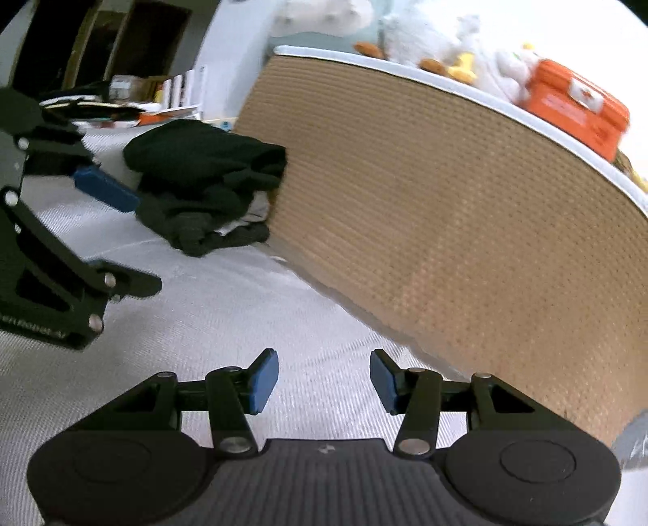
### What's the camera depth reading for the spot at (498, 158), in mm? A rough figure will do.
360 millimeters

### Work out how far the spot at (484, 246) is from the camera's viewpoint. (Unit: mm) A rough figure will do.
395 millimeters

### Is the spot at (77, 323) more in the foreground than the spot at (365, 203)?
Yes

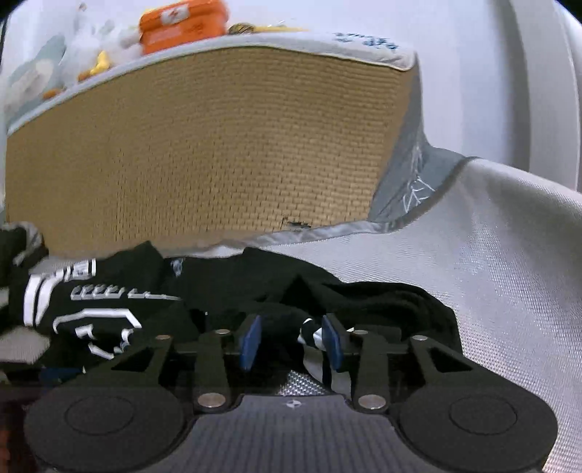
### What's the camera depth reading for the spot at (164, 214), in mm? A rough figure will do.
517 millimeters

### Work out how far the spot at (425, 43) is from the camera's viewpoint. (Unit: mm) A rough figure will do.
514 millimeters

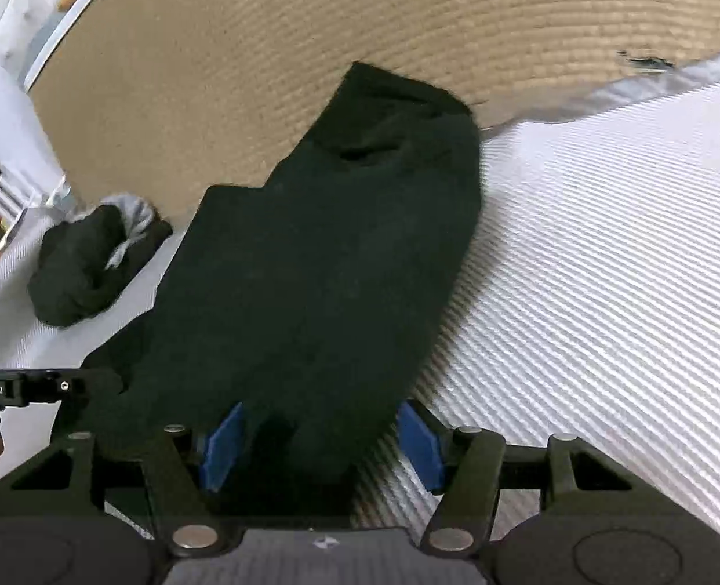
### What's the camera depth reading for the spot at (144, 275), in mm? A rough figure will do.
577 millimeters

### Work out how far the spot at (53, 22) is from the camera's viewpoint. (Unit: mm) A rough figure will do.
497 millimeters

